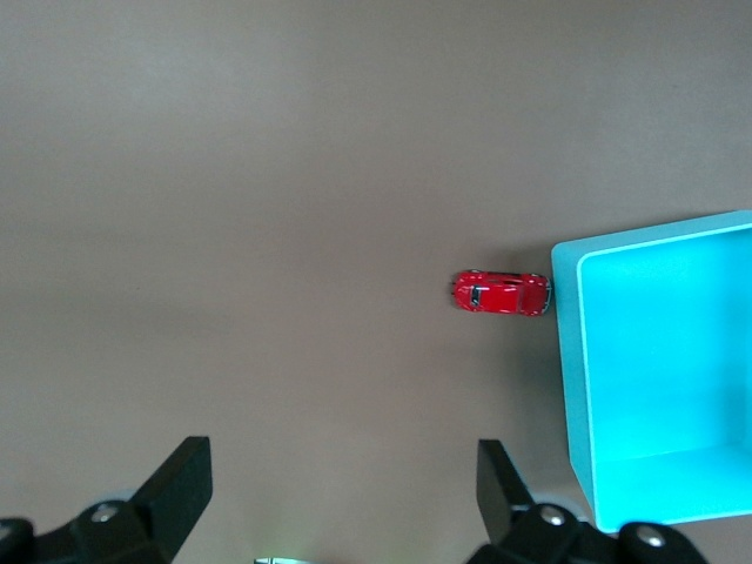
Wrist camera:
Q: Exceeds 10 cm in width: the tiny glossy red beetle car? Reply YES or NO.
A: NO.
